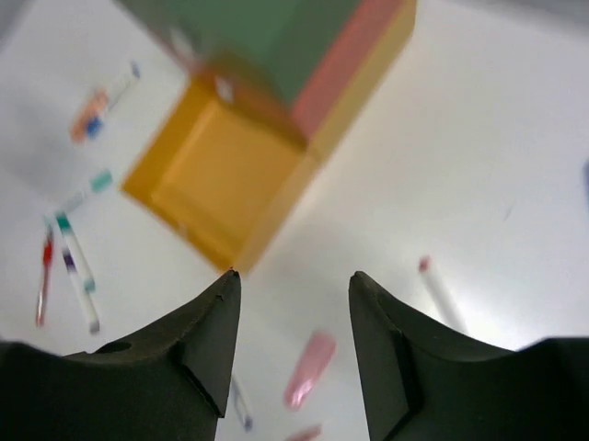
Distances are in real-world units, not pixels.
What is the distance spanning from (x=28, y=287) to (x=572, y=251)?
693 millimetres

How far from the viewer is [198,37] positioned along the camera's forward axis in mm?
256

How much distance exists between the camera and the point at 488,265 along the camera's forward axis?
376 millimetres

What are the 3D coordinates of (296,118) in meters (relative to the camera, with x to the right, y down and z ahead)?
(-0.004, -0.093, 0.313)

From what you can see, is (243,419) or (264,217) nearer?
(264,217)

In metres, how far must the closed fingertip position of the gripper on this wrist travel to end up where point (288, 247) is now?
0.285

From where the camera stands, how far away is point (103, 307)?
483 millimetres

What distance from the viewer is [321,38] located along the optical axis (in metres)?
0.277

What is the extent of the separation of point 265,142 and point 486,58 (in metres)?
0.278

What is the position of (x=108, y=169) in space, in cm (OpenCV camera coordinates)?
(-28.0, -8.1, 52.1)

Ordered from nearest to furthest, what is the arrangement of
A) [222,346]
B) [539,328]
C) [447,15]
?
[222,346] → [539,328] → [447,15]

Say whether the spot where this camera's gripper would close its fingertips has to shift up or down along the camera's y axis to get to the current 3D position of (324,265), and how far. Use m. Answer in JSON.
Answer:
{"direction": "down", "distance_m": 0.025}

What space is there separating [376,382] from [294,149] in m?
0.376

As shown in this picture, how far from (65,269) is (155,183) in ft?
0.609

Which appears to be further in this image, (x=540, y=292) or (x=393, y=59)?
(x=393, y=59)

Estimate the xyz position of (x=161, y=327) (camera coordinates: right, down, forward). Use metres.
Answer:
(-0.034, 0.025, 0.088)

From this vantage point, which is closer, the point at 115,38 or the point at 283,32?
the point at 283,32

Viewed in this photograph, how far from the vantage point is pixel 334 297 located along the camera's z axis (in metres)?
0.410

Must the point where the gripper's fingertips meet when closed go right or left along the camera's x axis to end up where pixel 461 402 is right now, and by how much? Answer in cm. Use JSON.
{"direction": "right", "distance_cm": 2.7}

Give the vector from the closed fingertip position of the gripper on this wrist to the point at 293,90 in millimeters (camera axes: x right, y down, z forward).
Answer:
(-4, -128, 136)

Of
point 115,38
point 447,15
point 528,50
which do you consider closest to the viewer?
point 528,50

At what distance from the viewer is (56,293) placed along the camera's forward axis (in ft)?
1.662

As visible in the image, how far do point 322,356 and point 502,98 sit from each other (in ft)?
1.154

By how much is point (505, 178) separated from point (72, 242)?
566 millimetres

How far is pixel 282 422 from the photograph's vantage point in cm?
40.0

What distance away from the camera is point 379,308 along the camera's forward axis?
3.98 inches

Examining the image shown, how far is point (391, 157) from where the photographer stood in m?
0.421
